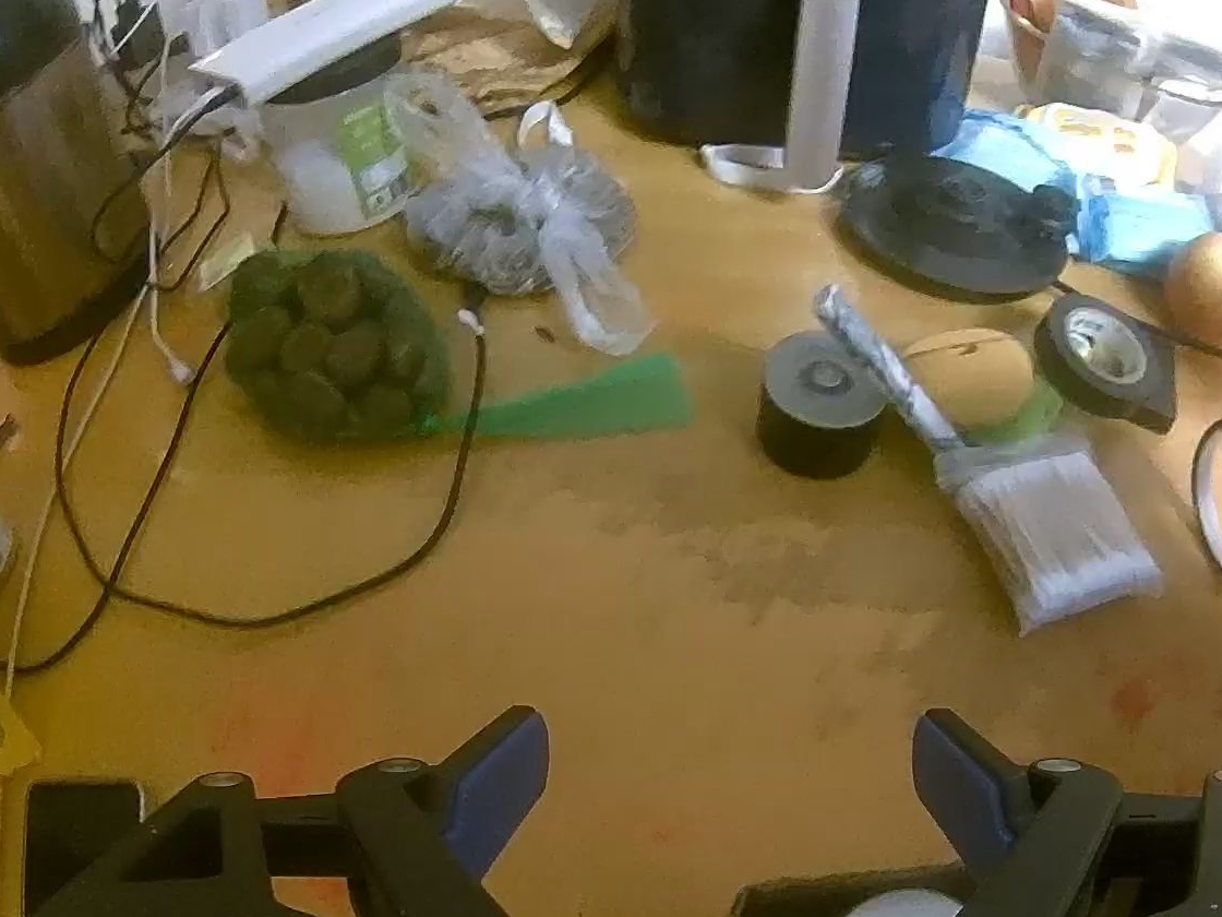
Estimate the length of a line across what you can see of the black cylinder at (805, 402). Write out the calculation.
True size ≈ 5.2 cm
Edges: (759, 397), (885, 413)
Size in pixels = √((885 - 759)² + (413 - 397)²) = 127 px
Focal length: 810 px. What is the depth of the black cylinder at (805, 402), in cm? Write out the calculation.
Depth = focal length × true size / size in pixels = 810 × 5.2 / 127 = 33.2 cm
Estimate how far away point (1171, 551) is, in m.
0.338
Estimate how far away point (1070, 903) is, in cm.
6.5
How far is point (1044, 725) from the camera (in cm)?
28.9
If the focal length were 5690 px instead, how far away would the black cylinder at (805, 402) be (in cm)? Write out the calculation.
Depth = focal length × true size / size in pixels = 5690 × 5.2 / 127 = 233.0 cm
